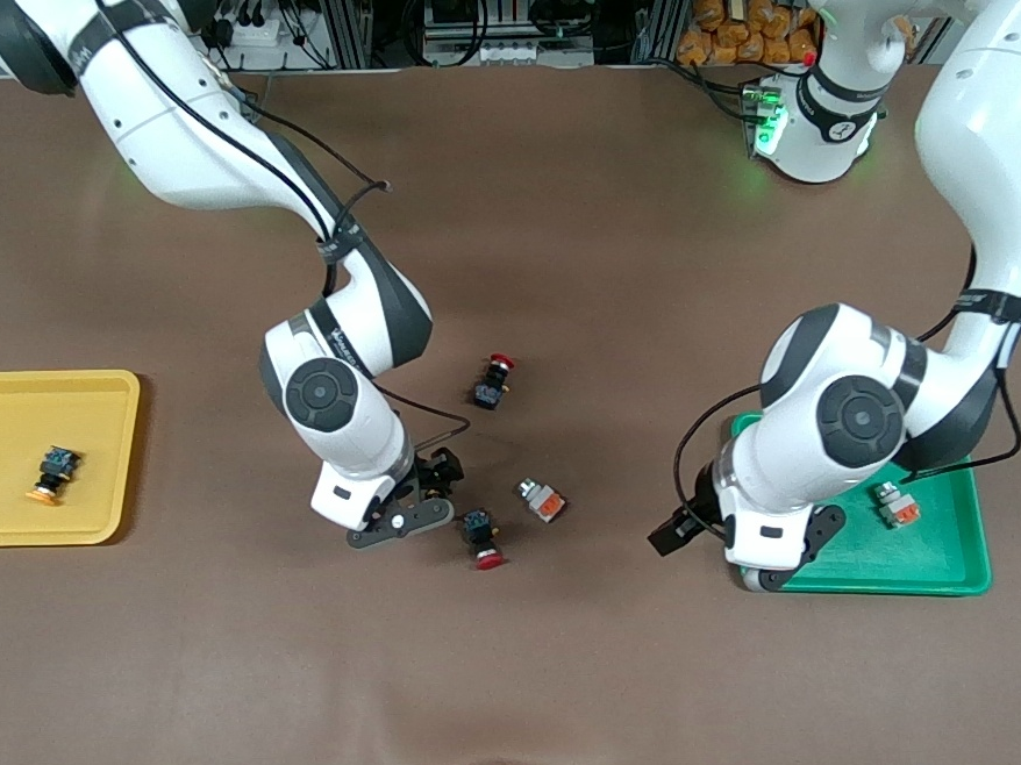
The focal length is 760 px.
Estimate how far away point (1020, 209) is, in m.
0.596
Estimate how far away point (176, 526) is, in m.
1.081
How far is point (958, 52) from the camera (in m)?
0.615
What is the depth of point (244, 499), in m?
1.094
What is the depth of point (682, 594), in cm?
103.3
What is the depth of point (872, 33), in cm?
99.4
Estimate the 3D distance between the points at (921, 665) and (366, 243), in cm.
88.8
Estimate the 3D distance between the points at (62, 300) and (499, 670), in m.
0.896
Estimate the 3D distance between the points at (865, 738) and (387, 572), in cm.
65.7
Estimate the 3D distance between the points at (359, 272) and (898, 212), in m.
0.952
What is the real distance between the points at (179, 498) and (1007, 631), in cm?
115.7
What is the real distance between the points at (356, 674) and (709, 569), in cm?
50.0
